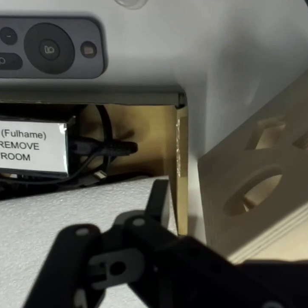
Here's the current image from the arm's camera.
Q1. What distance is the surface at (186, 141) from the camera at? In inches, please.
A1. Depth: 9.8in.

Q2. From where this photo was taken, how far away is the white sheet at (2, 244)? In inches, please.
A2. Estimated at 11.1in.

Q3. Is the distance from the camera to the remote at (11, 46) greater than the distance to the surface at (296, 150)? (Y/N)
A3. Y

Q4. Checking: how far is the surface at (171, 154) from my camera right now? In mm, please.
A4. Roughly 299mm from the viewpoint.

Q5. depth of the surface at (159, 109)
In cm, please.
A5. Estimated at 28.2cm.

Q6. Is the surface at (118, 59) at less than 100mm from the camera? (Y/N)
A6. N

